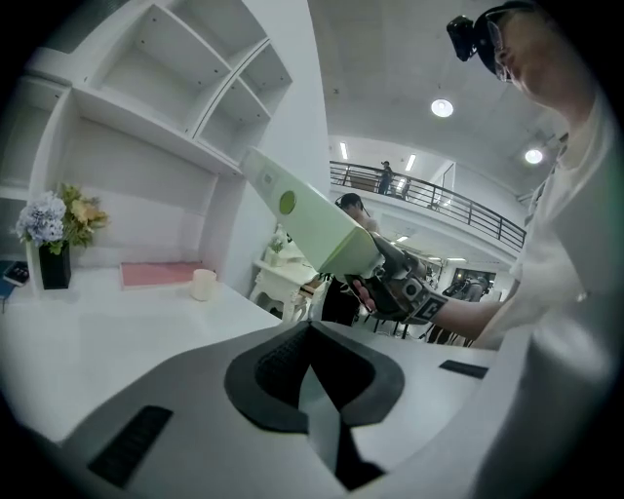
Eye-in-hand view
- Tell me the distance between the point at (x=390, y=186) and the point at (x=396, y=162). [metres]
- Around 1.07 m
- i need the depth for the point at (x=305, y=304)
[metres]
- Around 1.43 m
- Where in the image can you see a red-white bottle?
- Can't see any red-white bottle
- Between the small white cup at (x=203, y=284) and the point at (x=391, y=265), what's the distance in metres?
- Around 0.56 m
